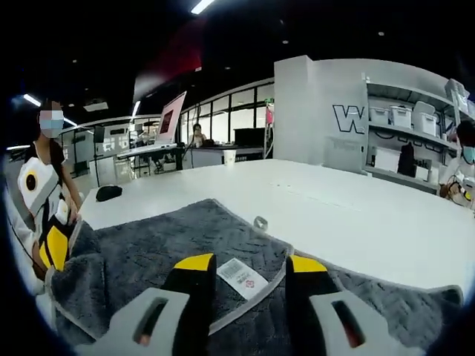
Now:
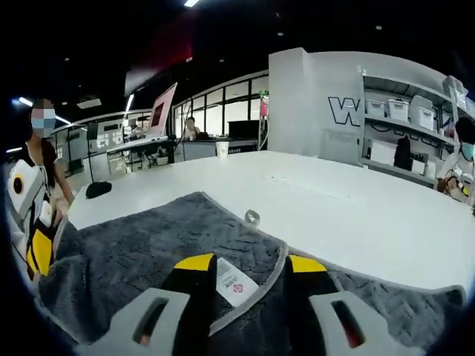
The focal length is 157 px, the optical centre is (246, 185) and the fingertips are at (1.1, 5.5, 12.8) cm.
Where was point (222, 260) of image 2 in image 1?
[235, 260]
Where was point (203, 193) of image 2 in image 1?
[214, 200]
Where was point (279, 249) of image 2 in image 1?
[286, 251]
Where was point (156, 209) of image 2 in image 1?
[169, 214]
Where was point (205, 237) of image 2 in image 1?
[219, 240]
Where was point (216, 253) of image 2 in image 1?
[228, 254]
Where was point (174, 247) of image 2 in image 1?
[190, 249]
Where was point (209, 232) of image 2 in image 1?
[222, 236]
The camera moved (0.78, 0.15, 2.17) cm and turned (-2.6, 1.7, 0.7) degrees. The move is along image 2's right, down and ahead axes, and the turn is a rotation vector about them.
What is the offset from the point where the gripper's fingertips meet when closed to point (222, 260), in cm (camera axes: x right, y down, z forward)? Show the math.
In image 1: (235, 260)
Lens distortion: small
Without the rotation = (235, 260) rotated by (2.6, -1.7, -0.7) degrees = (231, 252)
Shift in x = 231 - 222 = 9 px, too small to triangulate
Depth: about 14.6 cm
Right of the camera: about -2.4 cm
Down from the camera: about 7.6 cm
From the fingertips = (right, down, depth) - fingertips = (-2.4, 7.6, 14.6) - (1.1, 5.5, 12.8) = (-3.5, 2.1, 1.8) cm
Between the fingers? no
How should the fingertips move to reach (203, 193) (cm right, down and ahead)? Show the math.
In image 1: (214, 200)
Lens distortion: small
Without the rotation = (214, 200) rotated by (2.6, -1.7, -0.7) degrees = (209, 193)
Shift in x = 209 - 203 = 6 px, too small to triangulate
Depth: about 28.8 cm
Right of the camera = (x - centre x) * depth / focal length = (203 - 246) * 28.8 / 157 = -7.9 cm
Down from the camera = (y - centre y) * depth / focal length = (193 - 185) * 28.8 / 157 = 1.5 cm
From the fingertips = (right, down, depth) - fingertips = (-7.9, 1.5, 28.8) - (1.1, 5.5, 12.8) = (-9.0, -4.0, 16.0) cm
Between the fingers? no
